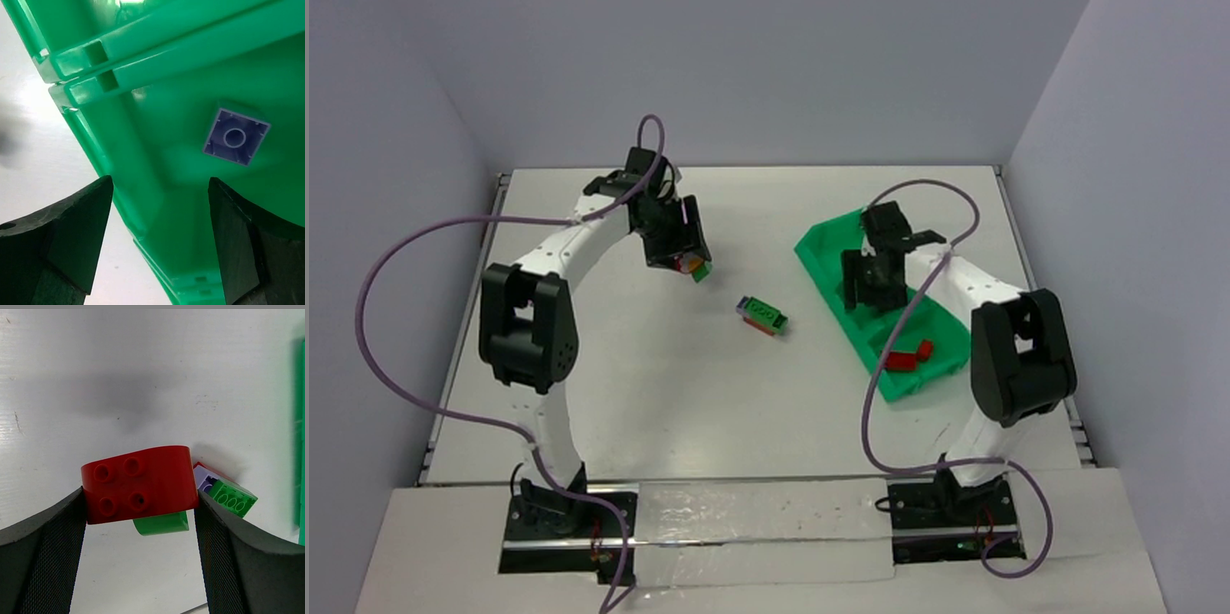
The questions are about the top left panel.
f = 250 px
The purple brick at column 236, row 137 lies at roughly 16.7cm from the camera.
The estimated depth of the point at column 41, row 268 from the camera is 7.1cm.
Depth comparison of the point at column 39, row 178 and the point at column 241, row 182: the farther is the point at column 39, row 178.
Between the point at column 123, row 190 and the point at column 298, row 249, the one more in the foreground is the point at column 298, row 249.
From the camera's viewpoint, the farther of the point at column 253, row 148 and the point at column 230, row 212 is the point at column 253, row 148.
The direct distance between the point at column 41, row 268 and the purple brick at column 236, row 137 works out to 13.8cm.
